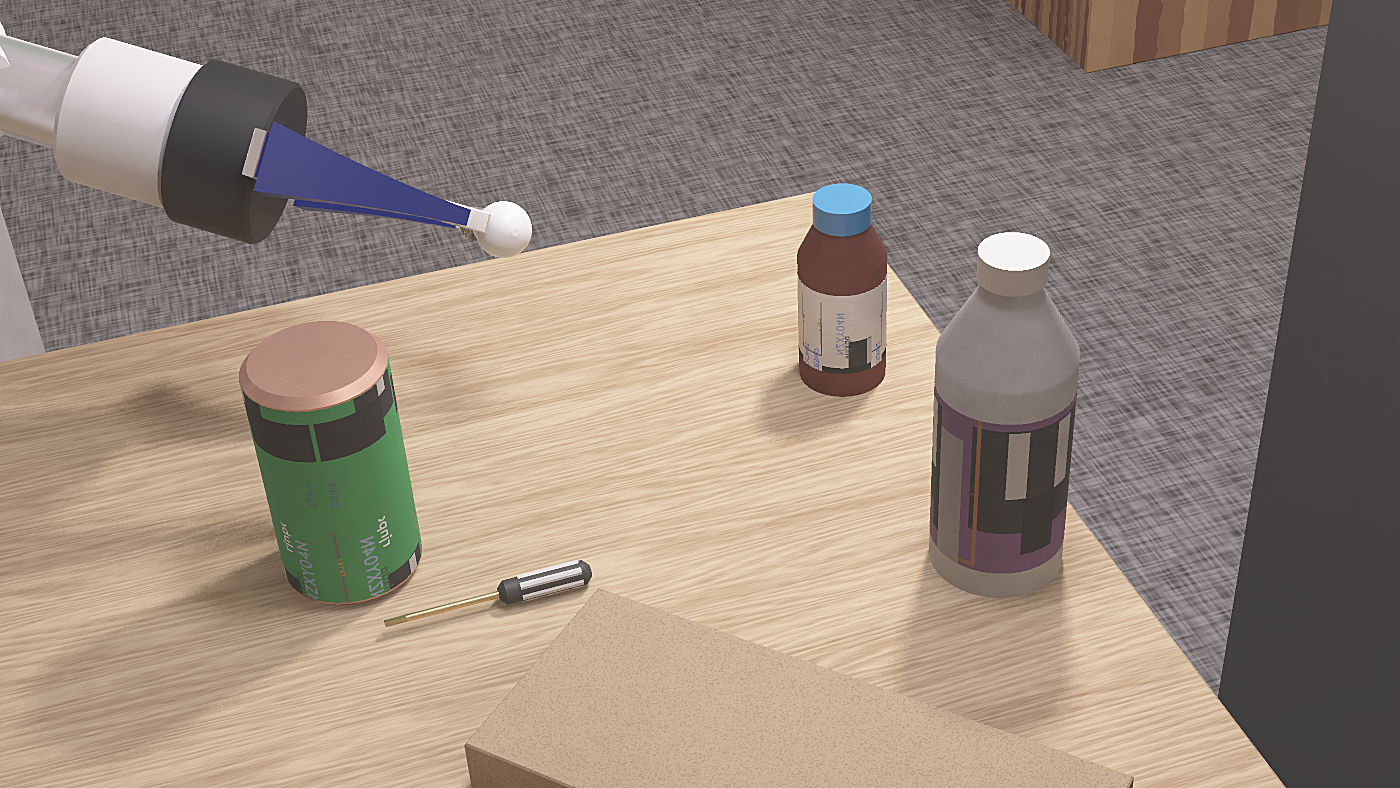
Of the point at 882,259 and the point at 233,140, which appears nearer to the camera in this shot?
the point at 233,140

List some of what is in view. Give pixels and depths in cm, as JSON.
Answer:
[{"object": "bottle", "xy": [1003, 427], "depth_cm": 81.5}]

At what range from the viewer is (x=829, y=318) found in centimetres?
97.5

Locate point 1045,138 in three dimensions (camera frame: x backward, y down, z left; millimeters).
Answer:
(-2485, -335, -452)

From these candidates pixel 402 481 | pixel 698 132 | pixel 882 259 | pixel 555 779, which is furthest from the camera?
pixel 698 132

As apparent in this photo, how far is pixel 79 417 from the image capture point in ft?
3.347

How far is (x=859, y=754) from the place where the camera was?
76.6 cm

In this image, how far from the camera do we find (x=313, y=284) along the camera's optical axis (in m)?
2.284

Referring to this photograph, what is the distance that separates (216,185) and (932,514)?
37.1 centimetres

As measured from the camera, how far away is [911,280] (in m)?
2.231

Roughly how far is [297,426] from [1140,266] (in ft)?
5.178

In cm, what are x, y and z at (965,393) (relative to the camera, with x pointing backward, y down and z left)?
(-81.4, 0.0, -11.4)

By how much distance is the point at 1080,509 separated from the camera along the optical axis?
74.30 inches

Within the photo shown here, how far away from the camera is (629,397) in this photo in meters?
1.011

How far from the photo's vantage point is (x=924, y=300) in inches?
86.45

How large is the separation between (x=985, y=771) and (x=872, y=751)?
1.80 inches

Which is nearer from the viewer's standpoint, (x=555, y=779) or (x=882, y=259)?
(x=555, y=779)

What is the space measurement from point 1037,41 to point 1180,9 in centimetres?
20.7
